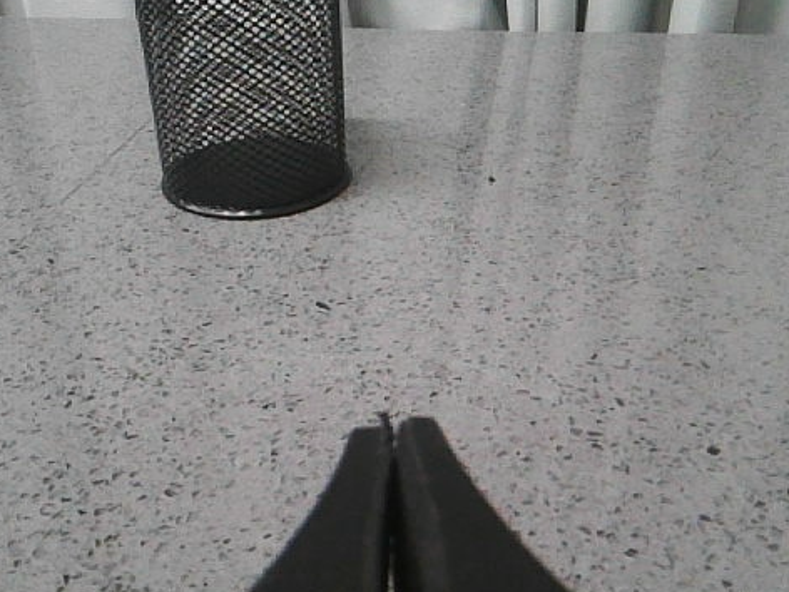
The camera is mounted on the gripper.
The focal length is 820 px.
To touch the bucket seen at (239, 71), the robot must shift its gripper 57 mm left, 29 mm up and 221 mm forward.
